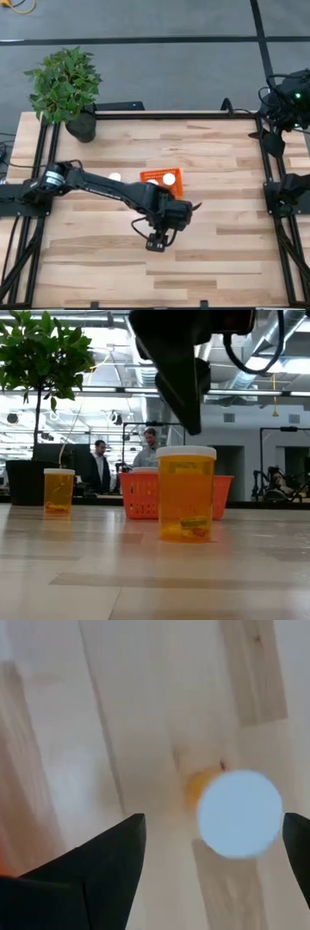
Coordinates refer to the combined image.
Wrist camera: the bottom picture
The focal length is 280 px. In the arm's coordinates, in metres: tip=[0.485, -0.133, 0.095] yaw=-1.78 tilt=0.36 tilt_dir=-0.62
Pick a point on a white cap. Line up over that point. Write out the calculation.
White cap: at (241, 814)
Going straight down, the gripper lands at: (204, 814)
Offset right in the image ≈ 0.018 m
Offset up in the image ≈ 0.000 m
Image right, in the arm's axes = (cos(yaw), sin(yaw)) = (cos(-1.78), sin(-1.78)) = (-0.208, -0.978)
Image up, in the arm's axes = (-sin(yaw), cos(yaw)) = (0.978, -0.208)
Move = offset right · image right + offset up · image up = 0.018 · (-0.208, -0.978) + 0.000 · (0.978, -0.208) = (-0.004, -0.018) m
Target = tip + move = (0.485, -0.133) + (-0.004, -0.018) = (0.481, -0.151) m
Distance to move = √((-0.004)² + (-0.018)²) = 0.018 m
Lined up to begin with (within 0.02 m)? 0.018 < 0.02, so yes
